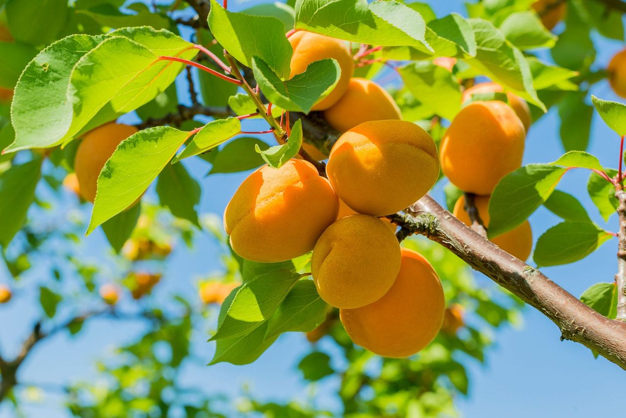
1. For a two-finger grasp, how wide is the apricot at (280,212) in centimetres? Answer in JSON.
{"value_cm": 5.0}
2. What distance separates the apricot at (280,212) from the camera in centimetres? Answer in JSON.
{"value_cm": 35.4}
